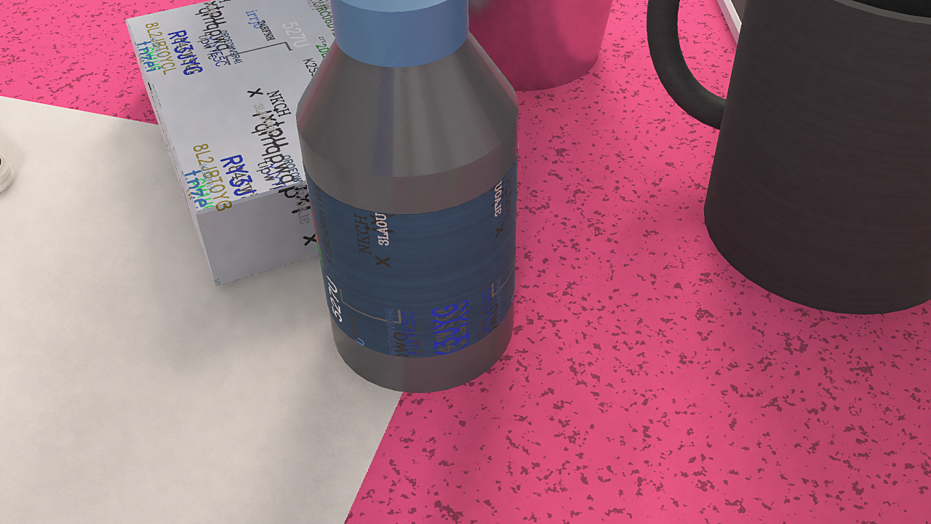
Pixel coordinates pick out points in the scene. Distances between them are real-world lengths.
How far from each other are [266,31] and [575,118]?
0.381 feet

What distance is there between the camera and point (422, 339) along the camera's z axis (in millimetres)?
245

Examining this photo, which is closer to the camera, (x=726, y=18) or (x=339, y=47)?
(x=339, y=47)

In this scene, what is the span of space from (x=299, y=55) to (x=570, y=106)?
102 mm

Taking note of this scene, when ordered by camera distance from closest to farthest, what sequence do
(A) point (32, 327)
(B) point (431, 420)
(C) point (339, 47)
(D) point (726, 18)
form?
(C) point (339, 47) < (B) point (431, 420) < (A) point (32, 327) < (D) point (726, 18)

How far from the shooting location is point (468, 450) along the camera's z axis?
247mm

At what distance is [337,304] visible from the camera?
0.250 m

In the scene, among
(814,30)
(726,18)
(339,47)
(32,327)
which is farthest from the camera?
(726,18)

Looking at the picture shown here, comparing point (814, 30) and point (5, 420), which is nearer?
point (814, 30)

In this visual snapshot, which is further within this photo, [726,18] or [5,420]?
[726,18]

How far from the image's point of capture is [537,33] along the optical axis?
1.125ft

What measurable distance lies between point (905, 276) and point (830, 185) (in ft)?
0.132

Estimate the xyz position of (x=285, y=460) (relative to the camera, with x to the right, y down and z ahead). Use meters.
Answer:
(-0.046, 0.051, 0.245)

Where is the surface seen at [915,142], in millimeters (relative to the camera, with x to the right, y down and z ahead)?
(111, -30, 235)

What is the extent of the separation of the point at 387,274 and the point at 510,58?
0.150m

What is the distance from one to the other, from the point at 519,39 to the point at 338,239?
0.147 m

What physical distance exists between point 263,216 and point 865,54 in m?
0.168

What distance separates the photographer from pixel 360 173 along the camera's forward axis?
0.209 m

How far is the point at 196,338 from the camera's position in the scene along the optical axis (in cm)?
27.6

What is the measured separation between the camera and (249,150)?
0.290 m

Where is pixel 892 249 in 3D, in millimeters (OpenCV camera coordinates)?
(117, -3, 260)

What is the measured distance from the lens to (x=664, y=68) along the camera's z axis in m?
0.313

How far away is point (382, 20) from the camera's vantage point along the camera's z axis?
0.194m
